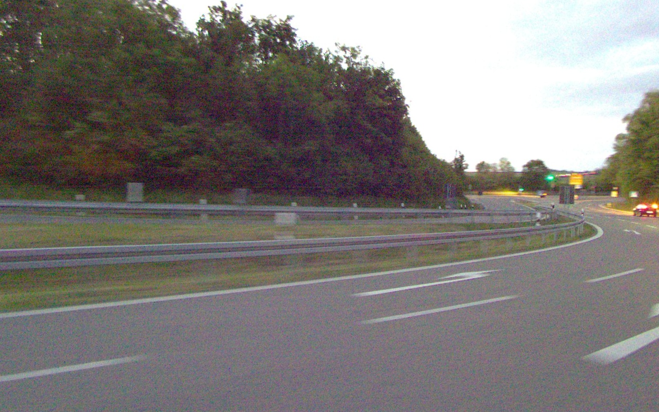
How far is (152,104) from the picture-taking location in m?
24.4

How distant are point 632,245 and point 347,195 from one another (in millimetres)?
18979

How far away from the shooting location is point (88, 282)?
28.7 feet

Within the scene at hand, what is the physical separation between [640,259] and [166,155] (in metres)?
22.2

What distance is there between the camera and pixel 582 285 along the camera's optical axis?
8.37m

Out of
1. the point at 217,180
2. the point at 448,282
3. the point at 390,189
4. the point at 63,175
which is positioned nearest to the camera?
the point at 448,282

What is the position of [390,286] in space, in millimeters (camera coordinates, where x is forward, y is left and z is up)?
(8289, -1180, -1492)

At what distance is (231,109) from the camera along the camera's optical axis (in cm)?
2830

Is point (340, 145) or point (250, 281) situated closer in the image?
point (250, 281)

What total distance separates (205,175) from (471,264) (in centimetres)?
1856

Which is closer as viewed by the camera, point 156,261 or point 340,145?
point 156,261

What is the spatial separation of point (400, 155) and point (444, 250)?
22288 millimetres

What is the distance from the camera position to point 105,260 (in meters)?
7.39

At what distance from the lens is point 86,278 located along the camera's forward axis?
729 centimetres

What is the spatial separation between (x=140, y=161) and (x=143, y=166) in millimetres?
309

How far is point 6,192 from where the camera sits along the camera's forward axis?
859 inches

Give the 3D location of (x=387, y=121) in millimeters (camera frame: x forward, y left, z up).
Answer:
(34327, -4661, 6484)

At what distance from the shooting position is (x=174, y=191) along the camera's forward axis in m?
25.5

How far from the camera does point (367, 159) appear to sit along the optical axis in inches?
1326

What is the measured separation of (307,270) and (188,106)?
2166cm

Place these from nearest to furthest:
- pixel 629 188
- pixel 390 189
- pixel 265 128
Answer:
pixel 265 128 → pixel 390 189 → pixel 629 188

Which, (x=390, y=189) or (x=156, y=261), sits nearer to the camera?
(x=156, y=261)

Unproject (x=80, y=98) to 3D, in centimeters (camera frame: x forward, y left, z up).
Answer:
(2333, 1323, 548)
